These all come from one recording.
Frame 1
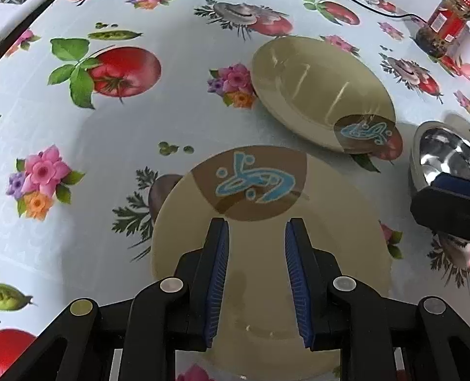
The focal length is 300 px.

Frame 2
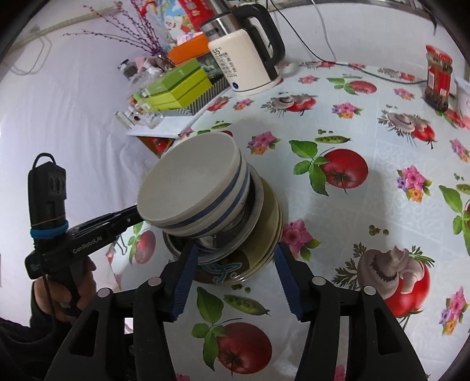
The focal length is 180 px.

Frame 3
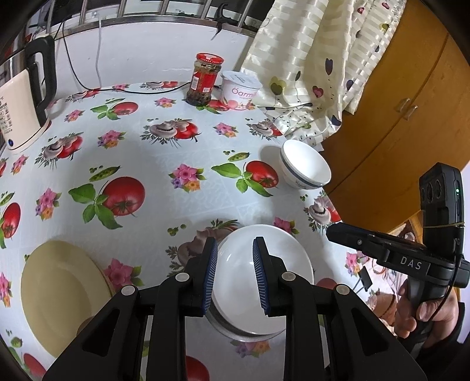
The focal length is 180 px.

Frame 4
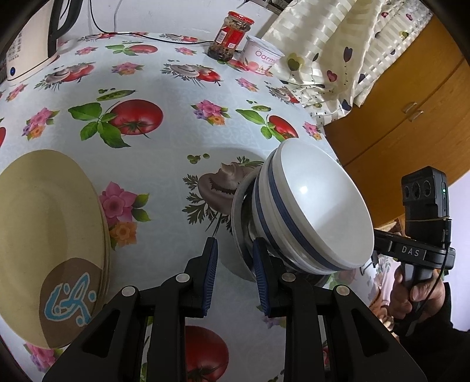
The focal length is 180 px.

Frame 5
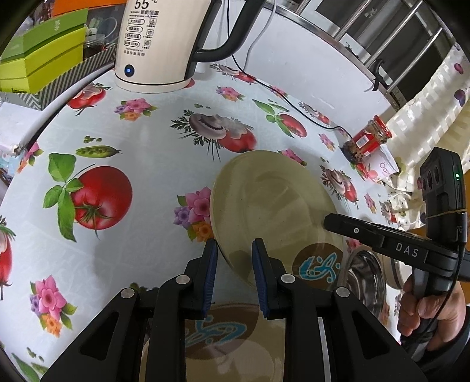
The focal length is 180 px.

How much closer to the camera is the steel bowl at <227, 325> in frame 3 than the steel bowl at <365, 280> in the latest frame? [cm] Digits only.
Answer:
6.2
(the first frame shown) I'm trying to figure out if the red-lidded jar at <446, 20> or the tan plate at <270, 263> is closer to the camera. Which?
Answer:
tan plate
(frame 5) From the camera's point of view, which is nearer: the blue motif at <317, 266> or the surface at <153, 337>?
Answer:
surface at <153, 337>
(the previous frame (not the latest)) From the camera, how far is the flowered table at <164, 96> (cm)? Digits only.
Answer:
20.9
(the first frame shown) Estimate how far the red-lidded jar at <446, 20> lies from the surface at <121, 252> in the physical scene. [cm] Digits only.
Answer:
54.8
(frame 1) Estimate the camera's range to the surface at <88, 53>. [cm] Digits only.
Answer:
23.6
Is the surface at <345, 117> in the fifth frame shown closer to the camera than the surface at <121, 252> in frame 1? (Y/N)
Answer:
N
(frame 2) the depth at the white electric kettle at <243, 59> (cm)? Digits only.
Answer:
33.1
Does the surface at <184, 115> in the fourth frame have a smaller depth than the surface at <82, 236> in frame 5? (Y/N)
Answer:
N
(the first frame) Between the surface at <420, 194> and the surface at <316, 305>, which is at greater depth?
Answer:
surface at <420, 194>
